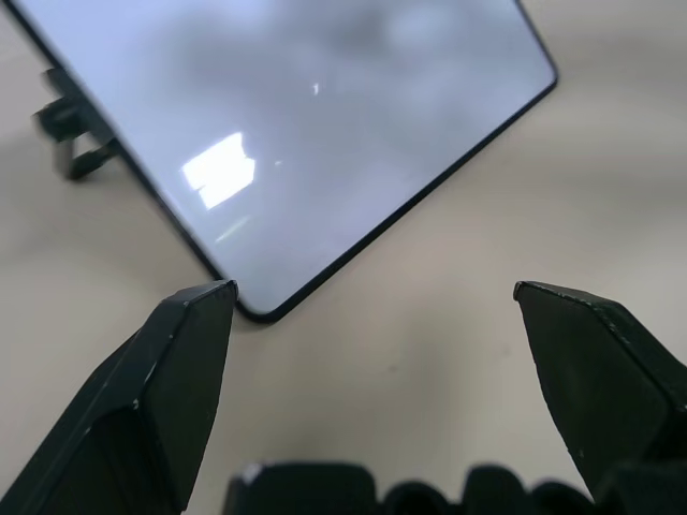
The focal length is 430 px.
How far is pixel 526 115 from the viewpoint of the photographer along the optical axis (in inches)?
10.50

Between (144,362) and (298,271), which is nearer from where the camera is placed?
(144,362)

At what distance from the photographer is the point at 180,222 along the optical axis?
16.5 cm

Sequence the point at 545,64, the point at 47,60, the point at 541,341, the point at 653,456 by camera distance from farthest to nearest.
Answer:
the point at 545,64 > the point at 47,60 > the point at 541,341 > the point at 653,456

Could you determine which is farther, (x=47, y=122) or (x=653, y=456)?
(x=47, y=122)

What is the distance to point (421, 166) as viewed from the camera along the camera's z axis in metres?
0.22

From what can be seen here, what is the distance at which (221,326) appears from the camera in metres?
0.09

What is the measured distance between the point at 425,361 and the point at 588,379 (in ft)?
0.27

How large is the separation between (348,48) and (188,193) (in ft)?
0.36

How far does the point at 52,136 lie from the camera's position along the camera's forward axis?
16.7 centimetres

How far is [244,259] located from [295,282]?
0.02 m

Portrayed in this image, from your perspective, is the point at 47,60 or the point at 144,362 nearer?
the point at 144,362

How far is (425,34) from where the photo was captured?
0.774ft

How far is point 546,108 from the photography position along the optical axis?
27.2 centimetres

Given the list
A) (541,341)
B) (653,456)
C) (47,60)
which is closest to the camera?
(653,456)

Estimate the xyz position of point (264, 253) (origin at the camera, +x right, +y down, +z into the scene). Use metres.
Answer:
(-0.033, -0.002, 0.178)

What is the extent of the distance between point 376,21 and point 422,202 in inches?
3.88

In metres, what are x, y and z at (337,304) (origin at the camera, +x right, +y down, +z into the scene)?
(-0.003, 0.019, 0.181)

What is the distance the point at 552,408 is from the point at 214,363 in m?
0.07

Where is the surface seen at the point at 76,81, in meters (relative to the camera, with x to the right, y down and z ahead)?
(-0.098, -0.066, 0.154)

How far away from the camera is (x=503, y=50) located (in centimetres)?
26.6

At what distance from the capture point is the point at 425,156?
226mm

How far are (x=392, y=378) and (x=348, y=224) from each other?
0.251ft
